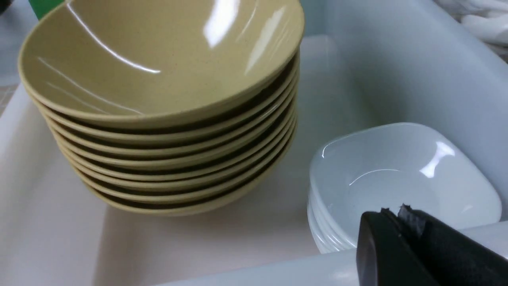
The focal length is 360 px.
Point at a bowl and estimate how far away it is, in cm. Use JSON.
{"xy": [133, 66], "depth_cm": 35.1}
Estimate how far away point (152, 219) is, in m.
0.38
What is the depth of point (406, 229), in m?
0.10
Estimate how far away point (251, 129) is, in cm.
25.5
